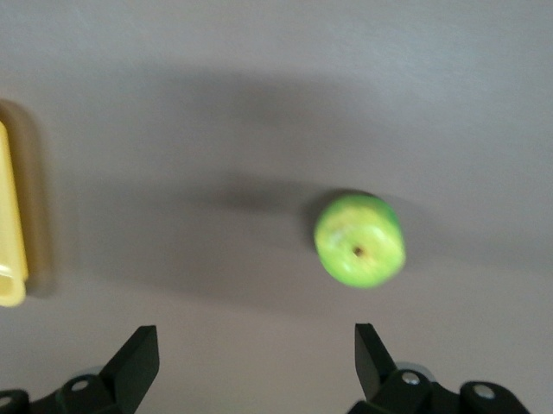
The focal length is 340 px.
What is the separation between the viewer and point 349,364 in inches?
15.90

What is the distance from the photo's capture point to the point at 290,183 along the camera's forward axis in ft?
1.096

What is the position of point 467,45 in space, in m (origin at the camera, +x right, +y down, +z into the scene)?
(0.151, -0.131, 0.265)

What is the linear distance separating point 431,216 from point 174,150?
0.868ft

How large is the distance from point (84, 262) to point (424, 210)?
40.5 centimetres

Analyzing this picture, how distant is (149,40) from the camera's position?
12.13 inches

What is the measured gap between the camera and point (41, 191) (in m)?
0.393

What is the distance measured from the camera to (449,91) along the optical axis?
0.916 feet

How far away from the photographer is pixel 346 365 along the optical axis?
1.328 feet

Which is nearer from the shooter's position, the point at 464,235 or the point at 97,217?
the point at 464,235

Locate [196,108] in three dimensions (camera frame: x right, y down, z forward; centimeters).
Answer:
(-7.9, -9.7, 32.3)

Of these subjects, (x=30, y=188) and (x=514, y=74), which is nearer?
(x=514, y=74)

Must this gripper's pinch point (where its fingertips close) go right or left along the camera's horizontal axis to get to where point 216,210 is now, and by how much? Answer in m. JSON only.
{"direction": "left", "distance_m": 0.056}

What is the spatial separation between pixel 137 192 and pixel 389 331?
322mm

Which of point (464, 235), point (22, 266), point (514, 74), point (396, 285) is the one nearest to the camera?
point (514, 74)

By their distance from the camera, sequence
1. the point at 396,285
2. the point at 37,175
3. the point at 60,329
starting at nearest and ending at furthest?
the point at 396,285 < the point at 37,175 < the point at 60,329

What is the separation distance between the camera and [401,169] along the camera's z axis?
1.016 ft

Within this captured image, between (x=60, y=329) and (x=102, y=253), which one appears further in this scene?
(x=60, y=329)

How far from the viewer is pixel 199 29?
0.297 meters

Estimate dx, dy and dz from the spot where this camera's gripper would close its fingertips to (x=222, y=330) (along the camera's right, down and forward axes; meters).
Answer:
(-0.060, 0.095, 0.257)

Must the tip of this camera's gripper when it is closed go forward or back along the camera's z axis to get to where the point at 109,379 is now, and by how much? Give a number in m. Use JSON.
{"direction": "back", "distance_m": 0.051}

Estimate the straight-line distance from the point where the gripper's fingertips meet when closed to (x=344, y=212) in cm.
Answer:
15.2

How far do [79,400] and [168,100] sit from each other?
0.934ft

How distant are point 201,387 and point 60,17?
0.470 metres

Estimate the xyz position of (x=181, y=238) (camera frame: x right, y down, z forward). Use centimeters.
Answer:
(-11.0, 3.4, 38.1)

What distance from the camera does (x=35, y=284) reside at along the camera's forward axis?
0.451 m

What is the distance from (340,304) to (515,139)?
23.2 centimetres
